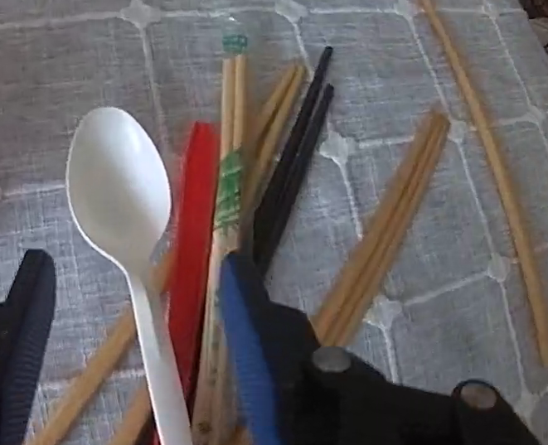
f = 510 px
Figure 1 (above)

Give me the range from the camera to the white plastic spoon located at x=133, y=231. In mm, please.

172

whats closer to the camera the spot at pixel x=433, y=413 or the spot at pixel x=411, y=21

spot at pixel x=433, y=413

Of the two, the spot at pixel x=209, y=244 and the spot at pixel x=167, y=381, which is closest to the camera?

spot at pixel x=167, y=381

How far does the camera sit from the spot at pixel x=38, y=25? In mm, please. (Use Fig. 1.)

175

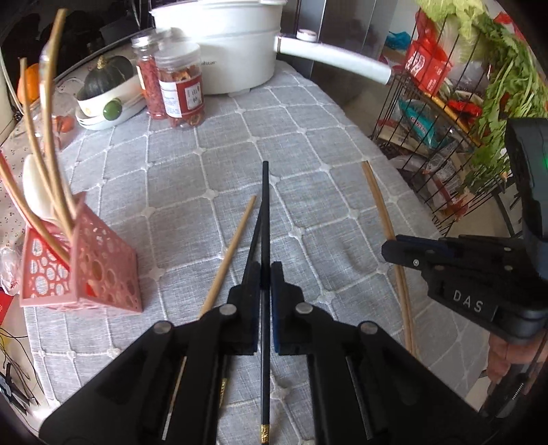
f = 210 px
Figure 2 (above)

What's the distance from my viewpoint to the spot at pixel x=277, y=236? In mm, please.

205

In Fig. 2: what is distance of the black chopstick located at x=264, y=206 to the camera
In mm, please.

179

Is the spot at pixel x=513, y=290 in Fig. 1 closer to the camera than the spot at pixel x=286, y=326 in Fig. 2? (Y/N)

N

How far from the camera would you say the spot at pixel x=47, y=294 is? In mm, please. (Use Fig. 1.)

103

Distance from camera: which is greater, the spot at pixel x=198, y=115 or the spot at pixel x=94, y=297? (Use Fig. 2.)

spot at pixel x=198, y=115

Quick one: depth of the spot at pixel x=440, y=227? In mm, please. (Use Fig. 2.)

335

